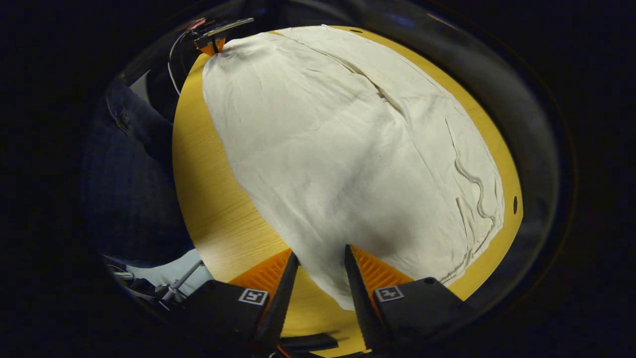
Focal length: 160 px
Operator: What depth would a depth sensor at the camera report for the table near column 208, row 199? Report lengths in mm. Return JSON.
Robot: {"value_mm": 151}
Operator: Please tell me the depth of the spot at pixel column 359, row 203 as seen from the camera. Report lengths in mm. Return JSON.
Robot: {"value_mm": 149}
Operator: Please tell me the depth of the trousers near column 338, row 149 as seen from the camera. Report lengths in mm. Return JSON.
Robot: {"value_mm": 159}
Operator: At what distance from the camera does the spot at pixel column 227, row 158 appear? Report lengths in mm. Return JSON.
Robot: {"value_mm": 160}
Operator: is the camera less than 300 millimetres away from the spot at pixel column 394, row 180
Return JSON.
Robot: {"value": true}
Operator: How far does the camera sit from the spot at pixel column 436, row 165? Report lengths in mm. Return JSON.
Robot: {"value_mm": 156}
